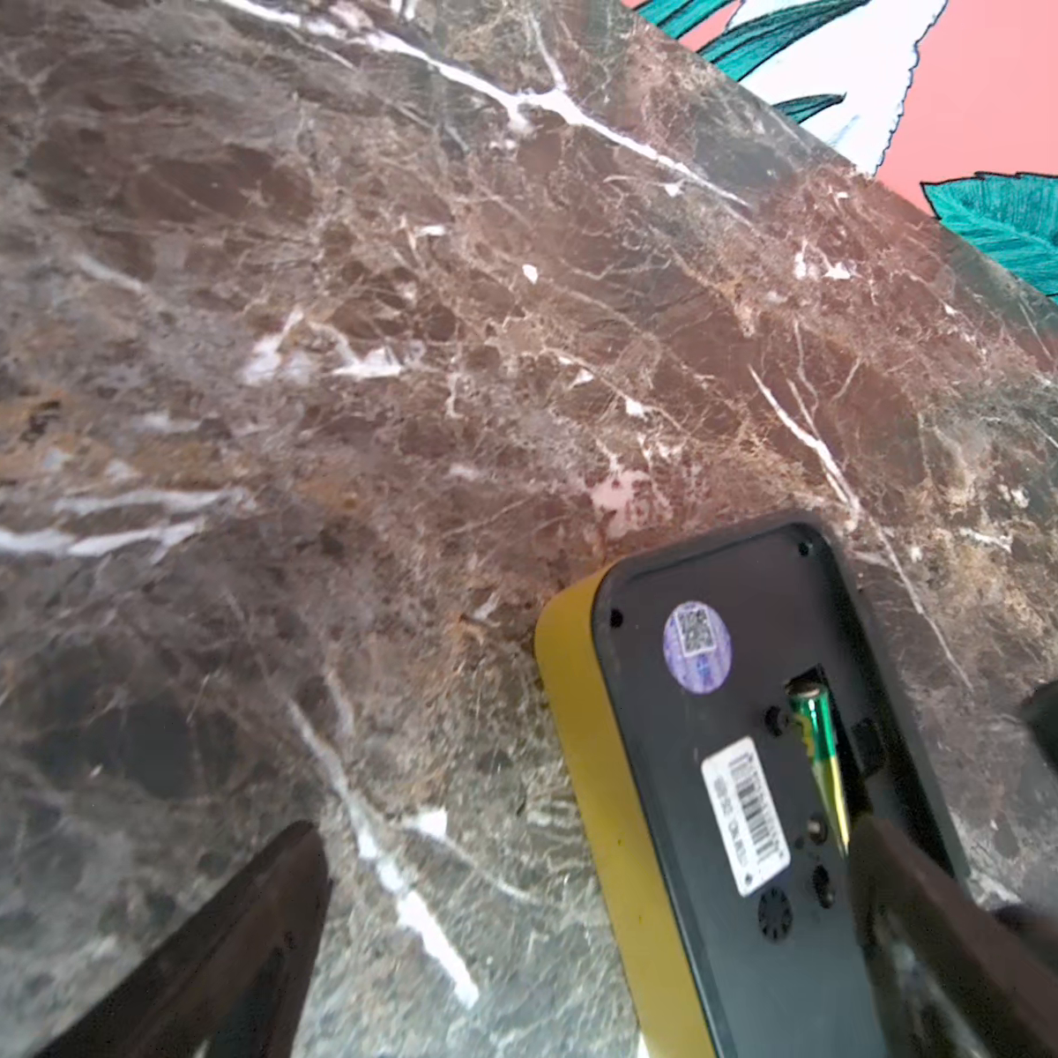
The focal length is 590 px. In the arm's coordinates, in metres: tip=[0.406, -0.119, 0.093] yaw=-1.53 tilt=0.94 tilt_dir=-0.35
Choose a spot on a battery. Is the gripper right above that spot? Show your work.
Battery: at (818, 751)
Going straight down, the gripper lands at: (449, 813)
Offset right in the image ≈ 0.098 m
Offset up in the image ≈ 0.015 m
Image right, in the arm's axes = (cos(yaw), sin(yaw)) = (cos(-1.53), sin(-1.53)) = (0.041, -0.999)
Image up, in the arm's axes = (-sin(yaw), cos(yaw)) = (0.999, 0.041)
Move = offset right · image right + offset up · image up = 0.098 · (0.041, -0.999) + 0.015 · (0.999, 0.041) = (0.019, -0.097) m
Target = tip + move = (0.406, -0.119) + (0.019, -0.097) = (0.425, -0.216) m
Distance to move = √(0.019² + (-0.097)²) = 0.099 m
Lined up (within 0.02 m)? 0.099 ≥ 0.02, so no
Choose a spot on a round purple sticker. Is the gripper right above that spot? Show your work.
Round purple sticker: at (697, 644)
Going straight down, the gripper lands at: (449, 813)
Offset right in the image ≈ 0.057 m
Offset up in the image ≈ 0.041 m
Image right, in the arm's axes = (cos(yaw), sin(yaw)) = (cos(-1.53), sin(-1.53)) = (0.041, -0.999)
Image up, in the arm's axes = (-sin(yaw), cos(yaw)) = (0.999, 0.041)
Move = offset right · image right + offset up · image up = 0.057 · (0.041, -0.999) + 0.041 · (0.999, 0.041) = (0.043, -0.055) m
Target = tip + move = (0.406, -0.119) + (0.043, -0.055) = (0.449, -0.174) m
Distance to move = √(0.043² + (-0.055)²) = 0.070 m
Lined up (within 0.02 m)? 0.070 ≥ 0.02, so no
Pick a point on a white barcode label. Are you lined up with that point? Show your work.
White barcode label: at (748, 816)
Going straight down, the gripper lands at: (449, 813)
Offset right in the image ≈ 0.071 m
Offset up in the image ≈ -0.001 m
Image right, in the arm's axes = (cos(yaw), sin(yaw)) = (cos(-1.53), sin(-1.53)) = (0.041, -0.999)
Image up, in the arm's axes = (-sin(yaw), cos(yaw)) = (0.999, 0.041)
Move = offset right · image right + offset up · image up = 0.071 · (0.041, -0.999) + (-0.001) · (0.999, 0.041) = (0.002, -0.071) m
Target = tip + move = (0.406, -0.119) + (0.002, -0.071) = (0.408, -0.190) m
Distance to move = √(0.002² + (-0.071)²) = 0.071 m
Lined up (within 0.02 m)? 0.071 ≥ 0.02, so no
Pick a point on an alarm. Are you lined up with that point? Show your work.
Alarm: at (674, 723)
Going straight down, the gripper lands at: (449, 813)
Offset right in the image ≈ 0.048 m
Offset up in the image ≈ 0.021 m
Image right, in the arm's axes = (cos(yaw), sin(yaw)) = (cos(-1.53), sin(-1.53)) = (0.041, -0.999)
Image up, in the arm's axes = (-sin(yaw), cos(yaw)) = (0.999, 0.041)
Move = offset right · image right + offset up · image up = 0.048 · (0.041, -0.999) + 0.021 · (0.999, 0.041) = (0.023, -0.047) m
Target = tip + move = (0.406, -0.119) + (0.023, -0.047) = (0.429, -0.166) m
Distance to move = √(0.023² + (-0.047)²) = 0.052 m
Lined up (within 0.02 m)? 0.052 ≥ 0.02, so no
